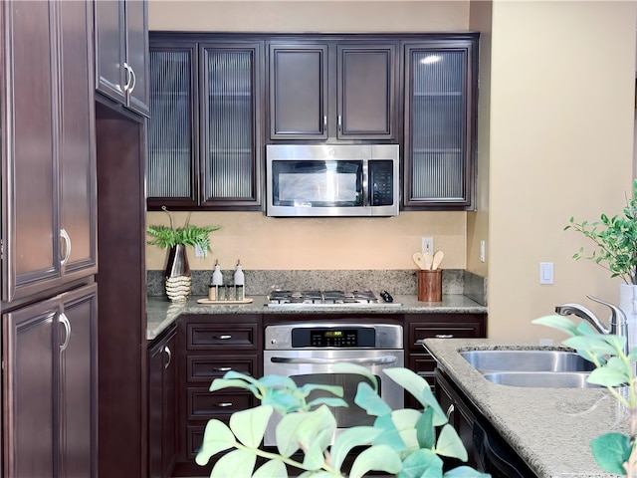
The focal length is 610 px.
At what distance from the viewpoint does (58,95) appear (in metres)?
1.57

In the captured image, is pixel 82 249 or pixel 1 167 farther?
pixel 82 249

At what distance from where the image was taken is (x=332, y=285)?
3934 millimetres

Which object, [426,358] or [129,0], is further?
[426,358]

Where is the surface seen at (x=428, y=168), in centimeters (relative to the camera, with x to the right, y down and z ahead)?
(65, -41, 360)

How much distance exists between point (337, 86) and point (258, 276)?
4.22 ft

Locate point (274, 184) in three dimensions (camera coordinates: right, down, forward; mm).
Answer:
(-254, -311, 3504)

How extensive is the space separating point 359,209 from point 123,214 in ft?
4.61

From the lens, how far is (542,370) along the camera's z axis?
2.21 m

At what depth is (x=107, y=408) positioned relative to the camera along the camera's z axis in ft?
8.50

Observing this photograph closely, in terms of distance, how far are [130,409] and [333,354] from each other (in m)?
1.15

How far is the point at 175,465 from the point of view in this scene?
332 cm

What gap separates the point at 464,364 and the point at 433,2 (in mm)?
2712

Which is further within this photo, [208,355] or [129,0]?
[208,355]

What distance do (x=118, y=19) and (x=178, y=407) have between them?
6.65ft

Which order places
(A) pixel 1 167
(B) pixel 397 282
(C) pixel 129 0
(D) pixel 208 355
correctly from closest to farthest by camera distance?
(A) pixel 1 167
(C) pixel 129 0
(D) pixel 208 355
(B) pixel 397 282

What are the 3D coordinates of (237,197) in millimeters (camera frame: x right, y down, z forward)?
(-475, -242, 3578)

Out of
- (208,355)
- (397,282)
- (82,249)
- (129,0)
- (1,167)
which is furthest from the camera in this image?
(397,282)

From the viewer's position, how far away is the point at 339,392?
1.68 ft

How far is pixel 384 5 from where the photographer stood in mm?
3885

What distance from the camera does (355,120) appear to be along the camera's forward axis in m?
3.56

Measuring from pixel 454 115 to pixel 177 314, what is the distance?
1.93 meters

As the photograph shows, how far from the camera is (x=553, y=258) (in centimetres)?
334
